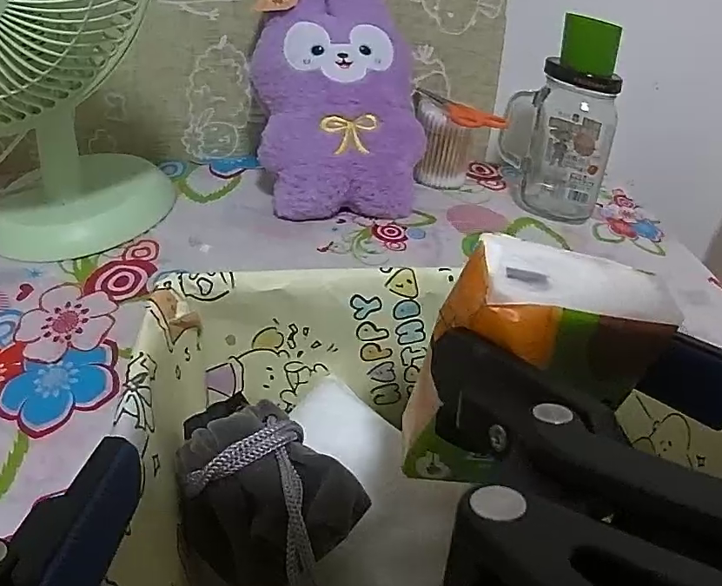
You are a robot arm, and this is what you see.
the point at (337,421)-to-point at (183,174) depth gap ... 30.0 cm
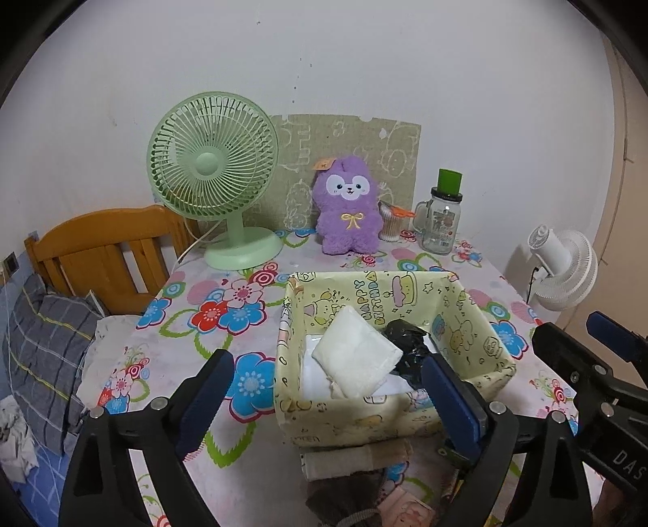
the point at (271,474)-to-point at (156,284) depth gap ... 46.2 cm
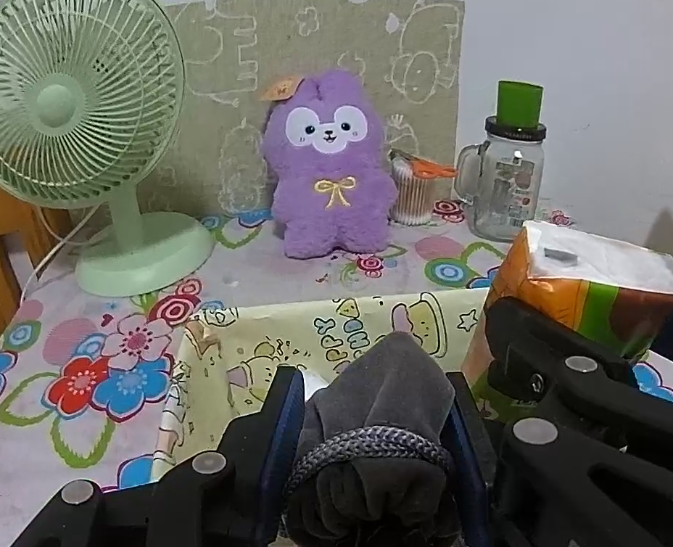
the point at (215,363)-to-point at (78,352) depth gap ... 11.3 cm
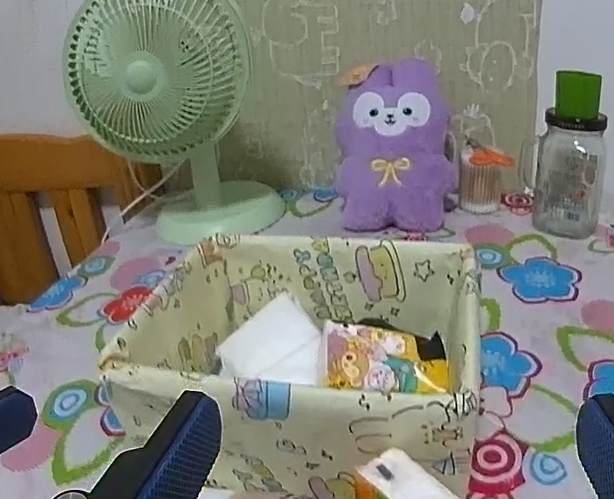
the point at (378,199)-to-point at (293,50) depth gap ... 9.3 cm
